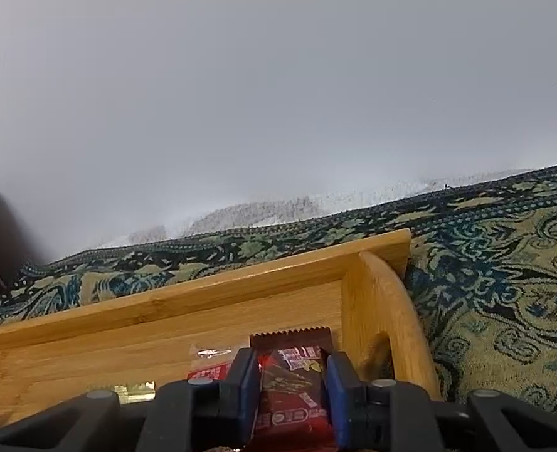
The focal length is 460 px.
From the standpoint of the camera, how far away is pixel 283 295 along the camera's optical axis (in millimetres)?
258

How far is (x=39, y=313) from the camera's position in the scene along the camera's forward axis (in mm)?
361

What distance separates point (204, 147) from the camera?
443 millimetres

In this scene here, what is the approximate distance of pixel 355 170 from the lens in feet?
1.389

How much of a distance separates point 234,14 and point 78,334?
0.287 metres

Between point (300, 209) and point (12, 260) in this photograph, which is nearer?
point (300, 209)

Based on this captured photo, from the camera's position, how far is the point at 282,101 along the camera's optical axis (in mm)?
406

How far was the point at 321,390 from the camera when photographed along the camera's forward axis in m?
0.130

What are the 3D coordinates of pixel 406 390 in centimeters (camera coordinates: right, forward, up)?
(2.7, 9.3, -3.5)

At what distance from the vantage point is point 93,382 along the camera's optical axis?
245mm

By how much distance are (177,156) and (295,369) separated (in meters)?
0.350

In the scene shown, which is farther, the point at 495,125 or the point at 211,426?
the point at 495,125

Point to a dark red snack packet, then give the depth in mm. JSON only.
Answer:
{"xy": [291, 399], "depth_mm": 128}

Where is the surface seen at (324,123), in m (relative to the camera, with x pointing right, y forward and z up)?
(0.041, 0.409, 0.092)

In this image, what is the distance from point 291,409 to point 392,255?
133mm

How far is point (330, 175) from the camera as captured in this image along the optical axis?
1.412 feet

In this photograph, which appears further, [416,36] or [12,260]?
[12,260]

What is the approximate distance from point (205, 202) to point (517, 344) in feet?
1.150
